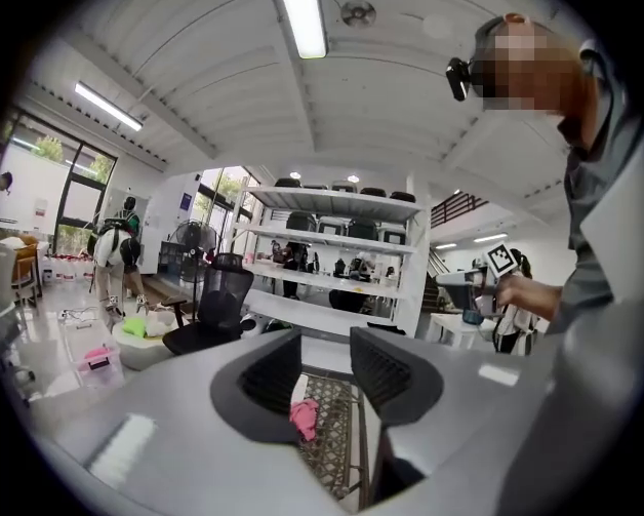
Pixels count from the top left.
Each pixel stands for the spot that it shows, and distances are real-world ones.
the point at (256, 295) → the point at (310, 354) length:
0.93 metres
true distance the point at (413, 204) to the point at (243, 251):
7.15 metres
the point at (310, 354) z-depth:
1.52 metres
camera-to-point at (256, 295) distance:
1.80 metres
depth to the point at (408, 255):
1.75 metres
more remote of the point at (413, 204) and the point at (243, 251):
the point at (243, 251)
distance from camera to the point at (337, 200):
1.55 metres
depth to the point at (321, 217):
1.62 metres
